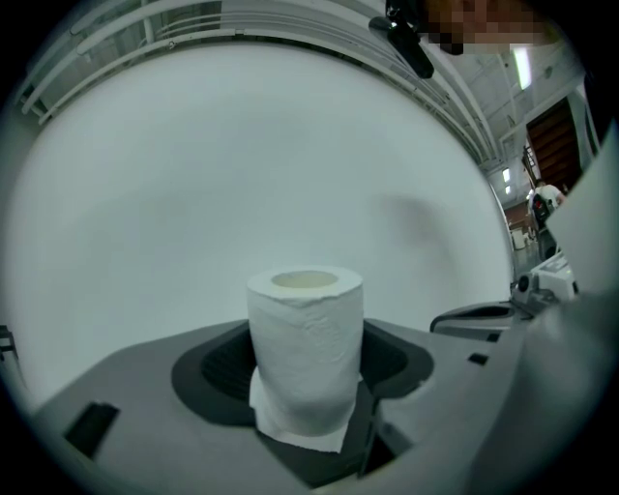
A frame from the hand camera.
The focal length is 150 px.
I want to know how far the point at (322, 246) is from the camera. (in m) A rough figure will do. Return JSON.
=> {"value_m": 0.17}
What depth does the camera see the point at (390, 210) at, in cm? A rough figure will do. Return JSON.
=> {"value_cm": 22}
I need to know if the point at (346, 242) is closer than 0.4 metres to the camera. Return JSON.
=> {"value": true}
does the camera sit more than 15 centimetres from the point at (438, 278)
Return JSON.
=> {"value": true}
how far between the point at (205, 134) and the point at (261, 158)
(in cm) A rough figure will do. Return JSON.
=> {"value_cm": 10}
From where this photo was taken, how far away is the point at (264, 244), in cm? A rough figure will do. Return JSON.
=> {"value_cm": 15}
